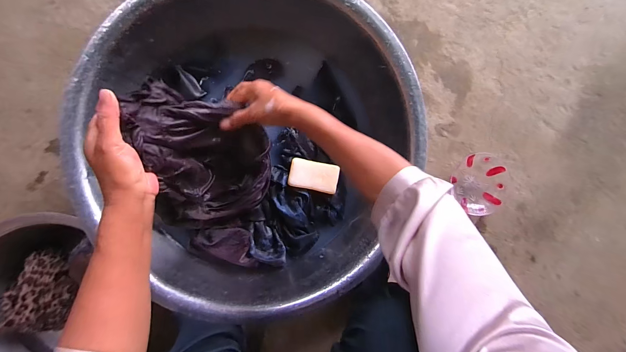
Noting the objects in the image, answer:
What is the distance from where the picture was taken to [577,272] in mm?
735

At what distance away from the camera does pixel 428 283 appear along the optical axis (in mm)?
239

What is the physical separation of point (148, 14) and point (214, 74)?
0.153 m

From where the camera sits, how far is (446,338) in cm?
20.4

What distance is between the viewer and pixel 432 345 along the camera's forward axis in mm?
208

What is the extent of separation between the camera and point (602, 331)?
2.559 ft

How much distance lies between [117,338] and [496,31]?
0.960 m

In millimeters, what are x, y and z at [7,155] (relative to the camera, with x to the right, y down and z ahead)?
(-748, -50, 665)

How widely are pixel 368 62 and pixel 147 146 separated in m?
0.421

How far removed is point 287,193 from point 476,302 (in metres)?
0.431

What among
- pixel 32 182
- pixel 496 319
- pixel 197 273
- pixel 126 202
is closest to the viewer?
pixel 496 319

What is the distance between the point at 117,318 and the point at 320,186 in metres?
0.396

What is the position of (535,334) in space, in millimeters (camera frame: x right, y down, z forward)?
(164, 117, 200)

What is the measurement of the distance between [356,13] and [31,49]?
0.794m

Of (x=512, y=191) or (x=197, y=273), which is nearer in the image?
(x=197, y=273)

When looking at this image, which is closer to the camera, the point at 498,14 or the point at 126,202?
the point at 126,202

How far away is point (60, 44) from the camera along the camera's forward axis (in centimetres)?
69.2

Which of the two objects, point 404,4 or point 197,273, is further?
point 404,4

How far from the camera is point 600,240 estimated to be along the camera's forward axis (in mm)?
739

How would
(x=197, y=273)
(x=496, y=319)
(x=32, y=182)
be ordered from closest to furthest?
1. (x=496, y=319)
2. (x=197, y=273)
3. (x=32, y=182)

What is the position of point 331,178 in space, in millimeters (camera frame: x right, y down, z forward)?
(41, 6, 592)

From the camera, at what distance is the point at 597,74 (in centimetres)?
69.3

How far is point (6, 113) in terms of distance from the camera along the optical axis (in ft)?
2.157
